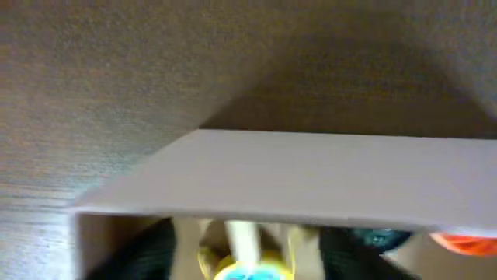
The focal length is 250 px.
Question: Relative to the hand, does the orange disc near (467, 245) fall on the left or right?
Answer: Right.

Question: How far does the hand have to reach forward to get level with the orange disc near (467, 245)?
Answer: Around 0.9 inches.

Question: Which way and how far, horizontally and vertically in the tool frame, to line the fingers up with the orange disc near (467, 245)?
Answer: Right by 4.6 inches and down by 1.4 inches.

